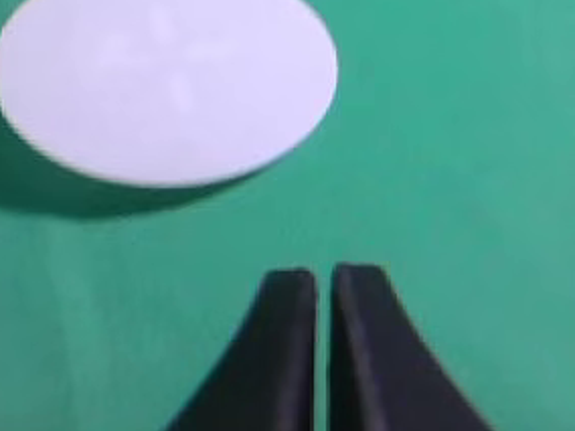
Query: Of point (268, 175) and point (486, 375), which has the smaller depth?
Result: Point (486, 375)
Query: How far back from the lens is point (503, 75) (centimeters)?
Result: 33.7 cm
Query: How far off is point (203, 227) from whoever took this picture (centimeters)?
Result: 30.1 cm
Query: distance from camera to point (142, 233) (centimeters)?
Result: 30.1 cm
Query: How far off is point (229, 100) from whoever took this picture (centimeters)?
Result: 33.1 cm
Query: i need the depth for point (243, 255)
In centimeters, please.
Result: 29.2 cm
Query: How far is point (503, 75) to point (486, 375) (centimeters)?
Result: 11.8 cm
